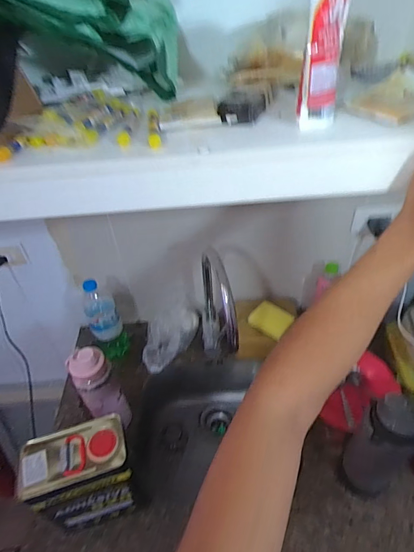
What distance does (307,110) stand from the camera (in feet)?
1.342

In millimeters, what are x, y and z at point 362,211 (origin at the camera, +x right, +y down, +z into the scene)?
(357, -148, 823)

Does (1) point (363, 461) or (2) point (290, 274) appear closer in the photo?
(1) point (363, 461)

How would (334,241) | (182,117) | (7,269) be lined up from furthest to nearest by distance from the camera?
(334,241) → (7,269) → (182,117)

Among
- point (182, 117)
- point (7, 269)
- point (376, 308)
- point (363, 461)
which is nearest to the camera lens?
point (376, 308)

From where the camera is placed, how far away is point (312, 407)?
0.378 metres

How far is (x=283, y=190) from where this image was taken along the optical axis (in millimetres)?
434

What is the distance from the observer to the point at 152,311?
101.2cm

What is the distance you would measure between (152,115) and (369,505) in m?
0.784

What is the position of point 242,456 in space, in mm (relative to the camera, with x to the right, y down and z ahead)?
(32, 163, 322)

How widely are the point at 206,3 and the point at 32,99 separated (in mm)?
316

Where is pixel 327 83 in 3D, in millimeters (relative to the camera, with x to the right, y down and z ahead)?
(133, -212, 393)

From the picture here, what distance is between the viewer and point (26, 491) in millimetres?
525

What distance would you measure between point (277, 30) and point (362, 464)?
0.734 meters

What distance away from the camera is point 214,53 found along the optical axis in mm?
591

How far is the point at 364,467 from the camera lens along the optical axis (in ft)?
2.194

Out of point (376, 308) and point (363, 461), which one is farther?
point (363, 461)

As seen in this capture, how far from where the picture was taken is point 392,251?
403mm

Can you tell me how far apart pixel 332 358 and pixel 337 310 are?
5.2 centimetres

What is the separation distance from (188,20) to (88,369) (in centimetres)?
61.4

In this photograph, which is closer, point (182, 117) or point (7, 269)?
point (182, 117)

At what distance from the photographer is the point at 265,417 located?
0.348m

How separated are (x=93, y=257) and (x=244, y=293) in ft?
1.275
